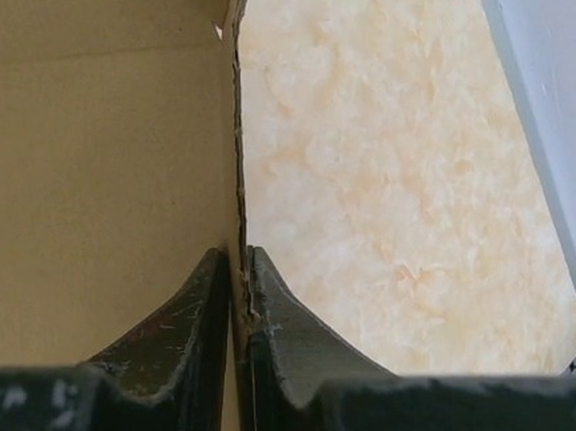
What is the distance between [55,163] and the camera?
20.8cm

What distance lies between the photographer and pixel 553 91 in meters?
0.525

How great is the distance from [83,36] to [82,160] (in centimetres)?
4.4

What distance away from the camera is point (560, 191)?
57.6cm

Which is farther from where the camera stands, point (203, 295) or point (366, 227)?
point (366, 227)

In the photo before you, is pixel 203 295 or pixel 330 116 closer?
pixel 203 295

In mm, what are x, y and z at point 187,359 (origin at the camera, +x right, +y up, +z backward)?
(-14, -20, -80)

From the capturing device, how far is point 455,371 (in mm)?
537

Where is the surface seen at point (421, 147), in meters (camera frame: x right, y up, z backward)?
(0.106, 0.055, -0.468)

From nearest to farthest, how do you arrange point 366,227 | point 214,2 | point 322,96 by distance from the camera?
point 214,2 < point 322,96 < point 366,227

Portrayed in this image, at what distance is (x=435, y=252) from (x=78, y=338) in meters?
0.345

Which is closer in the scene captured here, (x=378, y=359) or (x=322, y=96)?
(x=322, y=96)

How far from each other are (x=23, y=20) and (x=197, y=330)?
16.1 cm

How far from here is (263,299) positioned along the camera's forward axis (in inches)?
4.32

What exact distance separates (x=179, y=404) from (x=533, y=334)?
1.939 ft

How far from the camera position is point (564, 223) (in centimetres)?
59.0

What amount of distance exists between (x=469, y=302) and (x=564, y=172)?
6.37 inches

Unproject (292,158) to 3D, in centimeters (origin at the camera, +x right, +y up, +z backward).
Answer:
(0.2, 4.0, -40.5)

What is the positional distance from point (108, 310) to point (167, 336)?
0.130m

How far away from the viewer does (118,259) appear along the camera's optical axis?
0.205 meters

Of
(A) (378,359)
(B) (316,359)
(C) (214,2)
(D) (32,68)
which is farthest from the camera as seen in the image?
(A) (378,359)

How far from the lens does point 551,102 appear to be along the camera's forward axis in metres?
0.532

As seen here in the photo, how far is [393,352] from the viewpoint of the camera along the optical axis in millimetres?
491
